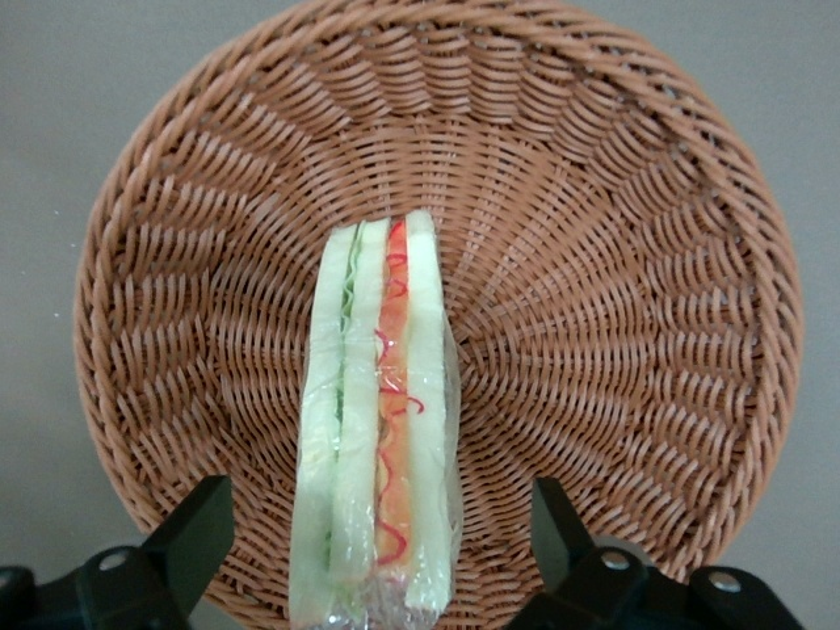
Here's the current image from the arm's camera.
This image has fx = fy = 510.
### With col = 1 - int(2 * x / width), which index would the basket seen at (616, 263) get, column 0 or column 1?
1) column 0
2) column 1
1)

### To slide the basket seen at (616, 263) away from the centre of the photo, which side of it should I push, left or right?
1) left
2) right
1)

